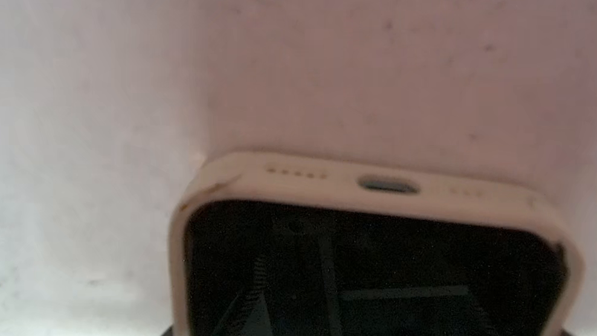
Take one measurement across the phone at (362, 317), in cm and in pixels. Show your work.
Actual size ≈ 7.3 cm
Opposite edges: (173, 317), (565, 317)
Size in pixels = 565 - 173 = 392 px
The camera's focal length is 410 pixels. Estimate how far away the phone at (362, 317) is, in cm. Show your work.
Distance = focal length * actual size / size in pixels = 410 * 7.3 / 392 = 7.6 cm
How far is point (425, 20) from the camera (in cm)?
6.5
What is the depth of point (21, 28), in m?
0.066
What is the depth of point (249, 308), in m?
0.077
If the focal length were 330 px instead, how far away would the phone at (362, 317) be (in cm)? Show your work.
Distance = focal length * actual size / size in pixels = 330 * 7.3 / 392 = 6.1 cm
